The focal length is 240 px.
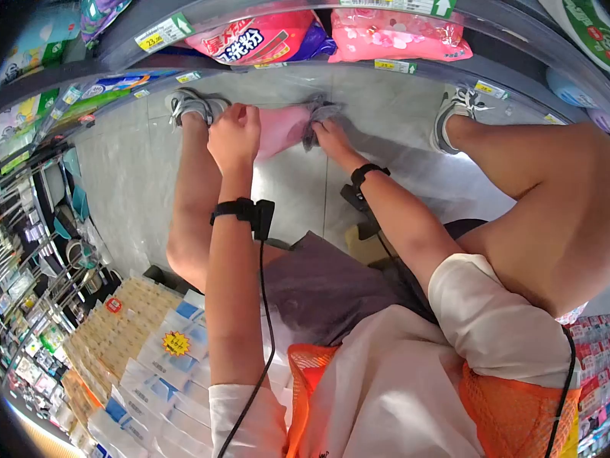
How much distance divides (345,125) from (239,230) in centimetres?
43.2

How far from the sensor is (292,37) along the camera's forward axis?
1.070 ft

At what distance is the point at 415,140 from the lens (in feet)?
1.818

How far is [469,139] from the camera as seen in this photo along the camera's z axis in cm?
33.4

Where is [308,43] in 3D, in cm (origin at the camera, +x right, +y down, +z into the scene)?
(-0.1, -37.0, 36.2)

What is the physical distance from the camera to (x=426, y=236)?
319 millimetres

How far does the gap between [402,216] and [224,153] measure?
1.023 ft

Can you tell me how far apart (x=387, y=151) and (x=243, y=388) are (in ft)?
2.030

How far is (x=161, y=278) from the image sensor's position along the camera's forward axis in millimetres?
1052

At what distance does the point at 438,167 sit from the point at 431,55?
13.18 inches

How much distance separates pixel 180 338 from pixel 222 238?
2.298 ft

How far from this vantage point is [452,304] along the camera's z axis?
0.222m

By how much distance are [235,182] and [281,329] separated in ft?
0.941

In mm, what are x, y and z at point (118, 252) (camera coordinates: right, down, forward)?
(-1419, 177, 1358)

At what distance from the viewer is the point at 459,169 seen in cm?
55.3

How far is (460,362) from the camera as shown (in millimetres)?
193

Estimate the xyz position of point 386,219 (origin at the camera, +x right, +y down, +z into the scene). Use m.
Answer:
(0.145, -0.017, 0.400)

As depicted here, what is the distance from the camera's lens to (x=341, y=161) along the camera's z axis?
477 millimetres
